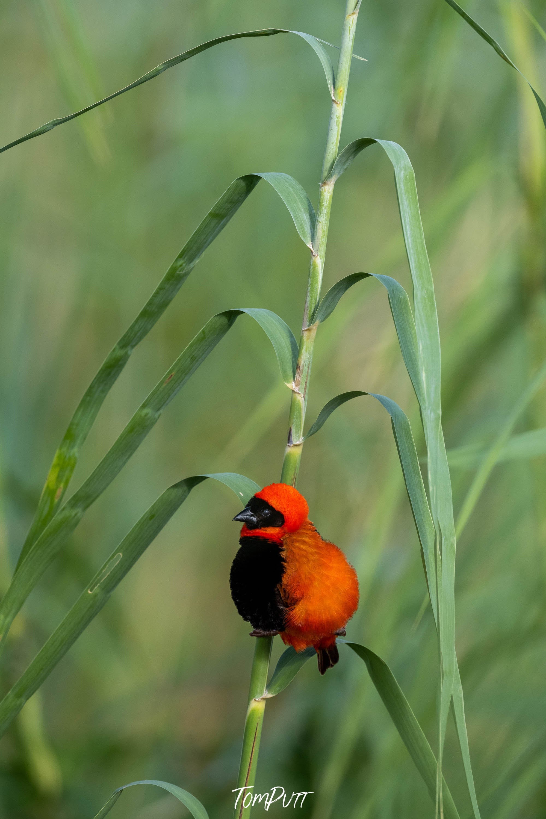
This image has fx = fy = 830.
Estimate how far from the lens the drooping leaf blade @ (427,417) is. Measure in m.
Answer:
0.372 meters.
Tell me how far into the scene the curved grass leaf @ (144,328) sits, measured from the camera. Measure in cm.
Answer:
46.2 centimeters.
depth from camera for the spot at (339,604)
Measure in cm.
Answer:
42.7 centimeters.
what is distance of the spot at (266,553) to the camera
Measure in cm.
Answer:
42.7 centimeters.
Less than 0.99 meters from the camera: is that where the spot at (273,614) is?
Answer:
Yes.
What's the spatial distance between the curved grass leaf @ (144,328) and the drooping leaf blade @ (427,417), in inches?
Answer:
6.9 inches.
